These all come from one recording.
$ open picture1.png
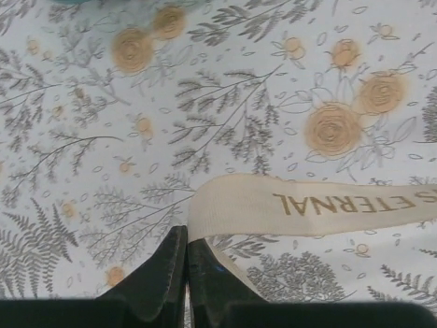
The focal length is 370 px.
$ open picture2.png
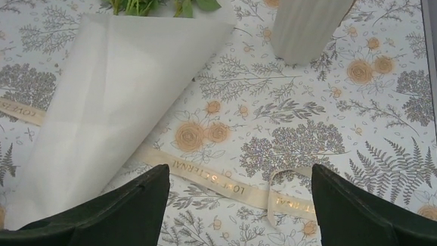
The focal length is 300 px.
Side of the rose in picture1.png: right.
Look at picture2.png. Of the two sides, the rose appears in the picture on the right.
